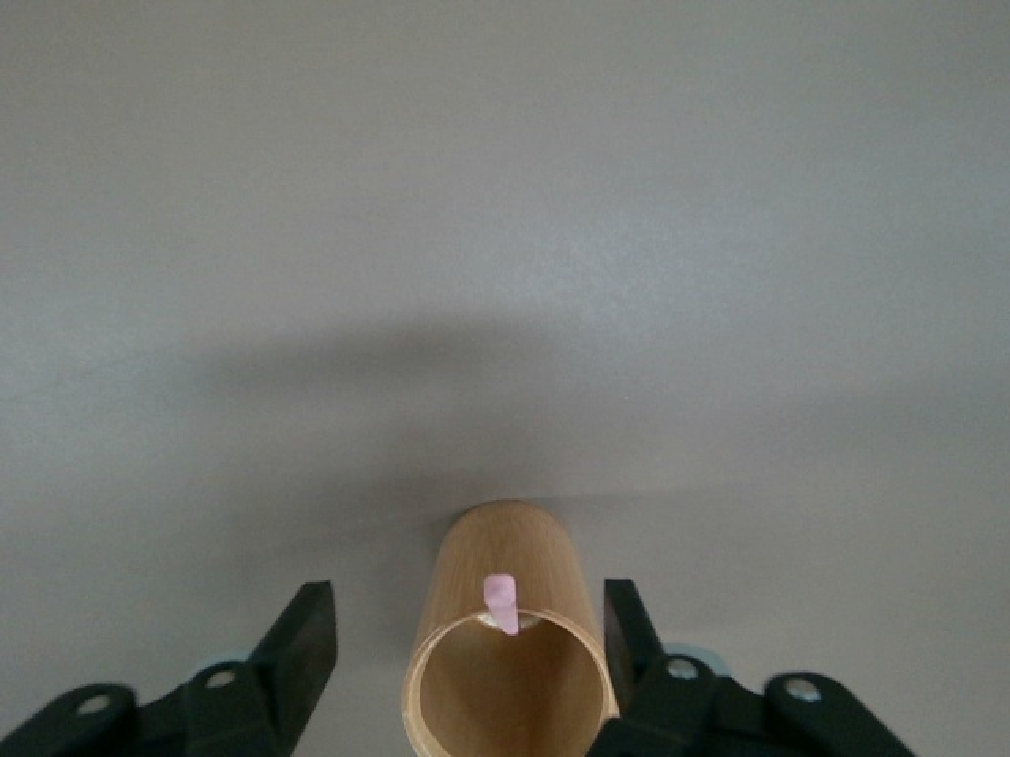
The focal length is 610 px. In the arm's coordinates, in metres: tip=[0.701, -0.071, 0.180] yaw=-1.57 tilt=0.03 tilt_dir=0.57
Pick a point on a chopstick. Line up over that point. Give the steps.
Chopstick: pixel (501, 600)
Spot straight below the gripper: (493, 456)
Error right in the picture ~ 0.006 m
Error up in the picture ~ -0.031 m
Picture right, in the arm's axes = (cos(yaw), sin(yaw)) = (cos(-1.57), sin(-1.57)) = (0.001, -1.000)
Picture up, in the arm's axes = (-sin(yaw), cos(yaw)) = (1.000, 0.001)
Move = error right * picture right + error up * picture up = 0.006 * (0.001, -1.000) + (-0.031) * (1.000, 0.001) = (-0.031, -0.006) m
Goal = tip + move = (0.701, -0.071) + (-0.031, -0.006) = (0.670, -0.077) m
Length of the move = sqrt((-0.031)**2 + (-0.006)**2) = 0.032 m
Lined up before the move (within 0.02 m)? 0.032 >= 0.02, so no
